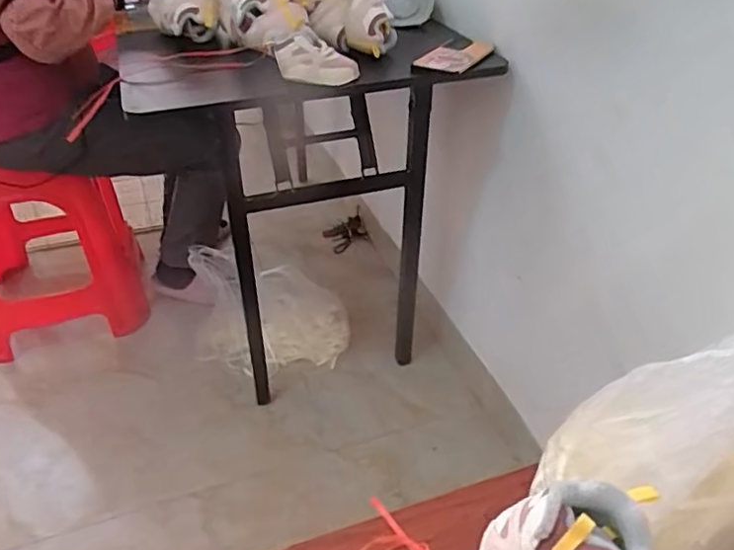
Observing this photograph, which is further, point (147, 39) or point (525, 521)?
point (147, 39)

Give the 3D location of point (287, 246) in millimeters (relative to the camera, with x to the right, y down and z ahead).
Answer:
(-259, -95, 1955)

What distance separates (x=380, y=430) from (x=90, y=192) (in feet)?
2.742

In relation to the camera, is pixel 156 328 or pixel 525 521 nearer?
pixel 525 521

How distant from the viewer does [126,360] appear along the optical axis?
4.862ft

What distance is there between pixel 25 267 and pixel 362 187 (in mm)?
1201

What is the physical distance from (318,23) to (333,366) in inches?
30.91

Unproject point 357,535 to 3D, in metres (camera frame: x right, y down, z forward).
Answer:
(-0.010, 0.231, 0.555)

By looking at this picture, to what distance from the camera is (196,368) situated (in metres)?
1.459

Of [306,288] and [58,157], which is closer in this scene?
[58,157]

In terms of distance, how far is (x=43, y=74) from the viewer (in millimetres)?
1106

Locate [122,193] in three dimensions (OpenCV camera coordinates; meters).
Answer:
(-0.838, -0.281, 2.019)

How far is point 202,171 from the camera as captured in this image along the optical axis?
140.3 cm

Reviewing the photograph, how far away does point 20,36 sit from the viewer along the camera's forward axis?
1.048 m

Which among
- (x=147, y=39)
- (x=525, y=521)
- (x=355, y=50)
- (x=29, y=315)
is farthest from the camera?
(x=29, y=315)

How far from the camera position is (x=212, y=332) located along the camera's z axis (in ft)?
4.930

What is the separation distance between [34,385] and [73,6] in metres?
0.867

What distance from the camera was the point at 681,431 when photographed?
467 millimetres

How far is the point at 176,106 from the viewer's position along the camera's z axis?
32.44 inches

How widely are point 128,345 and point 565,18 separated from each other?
4.052ft

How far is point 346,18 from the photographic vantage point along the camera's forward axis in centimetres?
98.5

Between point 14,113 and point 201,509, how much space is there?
2.804 feet

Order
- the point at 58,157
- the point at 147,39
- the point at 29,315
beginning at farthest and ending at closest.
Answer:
the point at 29,315 > the point at 58,157 > the point at 147,39
